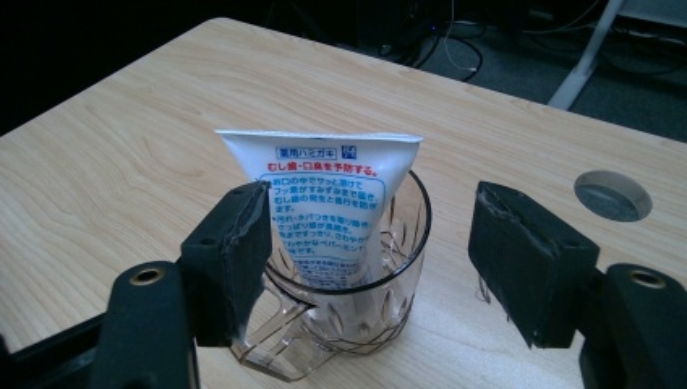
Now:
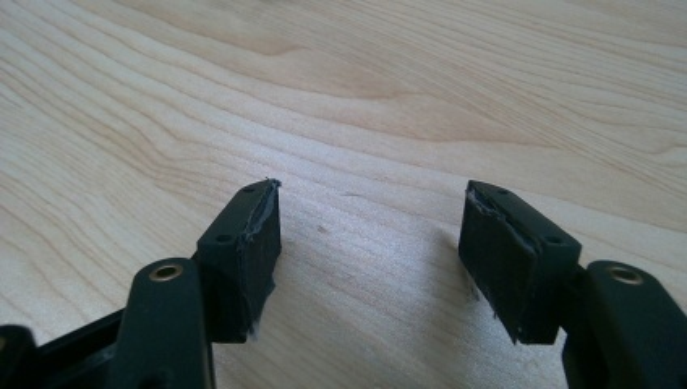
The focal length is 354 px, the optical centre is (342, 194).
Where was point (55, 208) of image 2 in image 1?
out of view
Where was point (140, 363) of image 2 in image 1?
on the gripper
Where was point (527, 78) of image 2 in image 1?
out of view
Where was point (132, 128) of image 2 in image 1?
out of view
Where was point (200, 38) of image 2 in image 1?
out of view
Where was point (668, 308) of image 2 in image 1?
on the gripper
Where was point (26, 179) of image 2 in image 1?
out of view
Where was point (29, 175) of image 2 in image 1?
out of view
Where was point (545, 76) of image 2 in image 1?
out of view
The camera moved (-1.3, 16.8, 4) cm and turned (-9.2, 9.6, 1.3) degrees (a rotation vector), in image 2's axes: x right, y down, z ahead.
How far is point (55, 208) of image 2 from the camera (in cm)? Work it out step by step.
Match in image 1: out of view, so can't triangulate
Depth by eye ≈ 11.2 cm
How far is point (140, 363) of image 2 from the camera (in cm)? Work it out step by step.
Match in image 1: it moves with the camera, so can't triangulate
Depth by eye ≈ 4.7 cm
